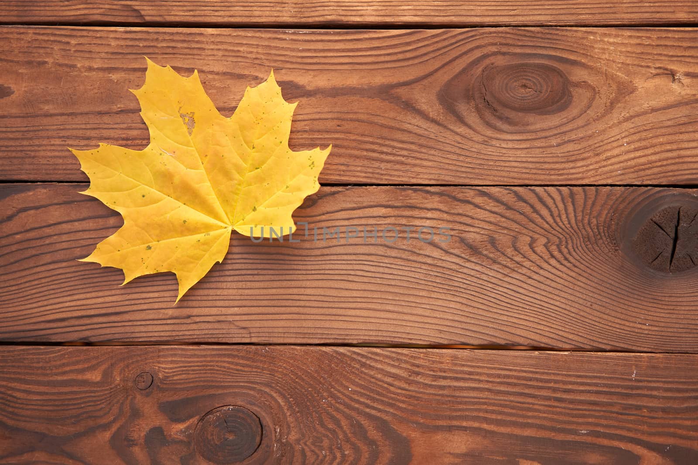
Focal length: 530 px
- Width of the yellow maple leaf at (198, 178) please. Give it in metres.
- 0.146 m
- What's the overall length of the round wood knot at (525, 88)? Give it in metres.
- 0.055 m
